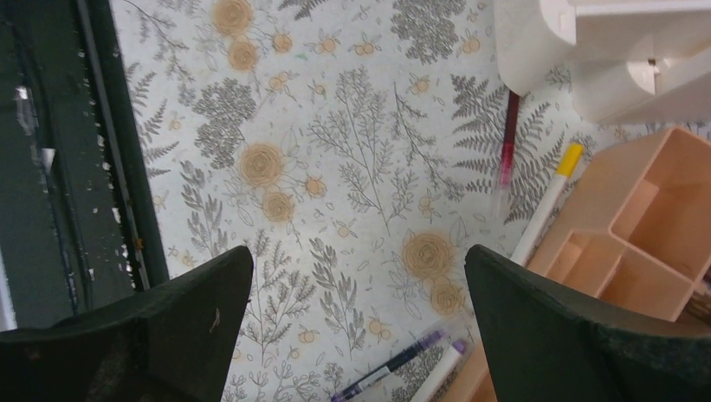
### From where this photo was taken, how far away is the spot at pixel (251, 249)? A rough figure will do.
Roughly 342 mm

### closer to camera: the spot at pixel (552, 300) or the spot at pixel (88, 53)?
The spot at pixel (552, 300)

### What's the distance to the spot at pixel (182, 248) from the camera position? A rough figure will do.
Roughly 347 mm

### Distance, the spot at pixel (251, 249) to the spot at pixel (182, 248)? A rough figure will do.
Roughly 66 mm

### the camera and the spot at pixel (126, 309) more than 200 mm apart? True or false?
False

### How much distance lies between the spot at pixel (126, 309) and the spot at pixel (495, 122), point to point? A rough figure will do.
Roughly 320 mm

